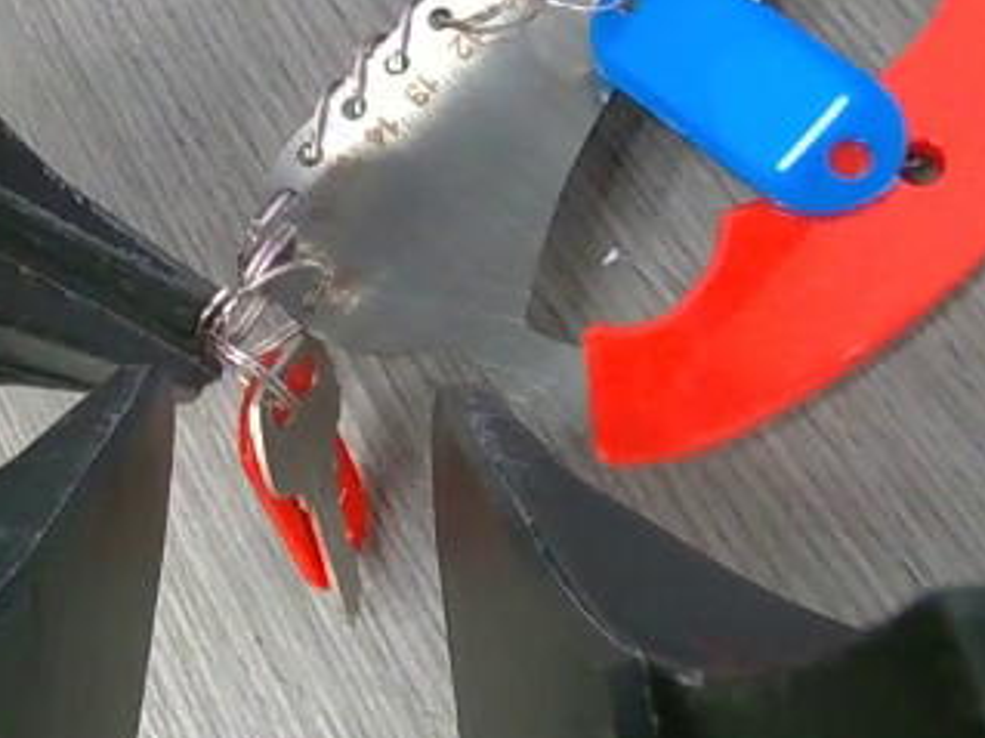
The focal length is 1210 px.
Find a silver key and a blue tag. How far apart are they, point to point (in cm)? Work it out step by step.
Silver key: at (294, 436), depth ≈ 18.3 cm
Blue tag: at (776, 103), depth ≈ 17.2 cm
Difference in the image plane ≈ 8.4 cm
Depth difference = 18.3 − 17.2 = 1.1 cm
Straight-line distance = √(difference in the image plane² + depth difference²) = √(8.4² + 1.1²) = 8.5 cm
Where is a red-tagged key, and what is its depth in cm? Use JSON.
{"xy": [294, 520], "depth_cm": 18.8}
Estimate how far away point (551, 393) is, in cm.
19.9
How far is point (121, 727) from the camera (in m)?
0.115
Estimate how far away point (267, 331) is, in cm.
18.2
